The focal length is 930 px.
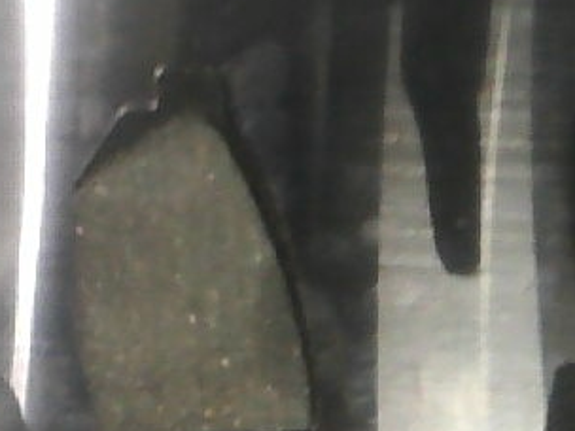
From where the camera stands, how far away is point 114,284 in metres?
0.164

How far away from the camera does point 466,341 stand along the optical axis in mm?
169

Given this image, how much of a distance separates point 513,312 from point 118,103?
0.079 metres

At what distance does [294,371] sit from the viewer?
0.545ft

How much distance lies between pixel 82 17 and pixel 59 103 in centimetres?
1.5

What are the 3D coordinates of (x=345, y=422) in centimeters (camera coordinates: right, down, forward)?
(1.0, 3.8, 17.2)

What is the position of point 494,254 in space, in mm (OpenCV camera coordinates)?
(36, 7, 168)

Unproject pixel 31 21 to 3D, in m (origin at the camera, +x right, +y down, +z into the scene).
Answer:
(-0.045, -0.034, 0.161)

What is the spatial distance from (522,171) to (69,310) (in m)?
0.084

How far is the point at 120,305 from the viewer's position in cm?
16.4

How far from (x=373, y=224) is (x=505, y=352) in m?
0.032

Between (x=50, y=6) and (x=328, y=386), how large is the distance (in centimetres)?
8.4

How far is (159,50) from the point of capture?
0.162m

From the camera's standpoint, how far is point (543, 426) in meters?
0.113

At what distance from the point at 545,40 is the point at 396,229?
41 mm

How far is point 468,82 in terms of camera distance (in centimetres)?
16.6

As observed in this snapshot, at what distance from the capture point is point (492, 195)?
16.8 centimetres

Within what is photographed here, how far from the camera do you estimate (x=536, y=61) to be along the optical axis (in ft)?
0.542
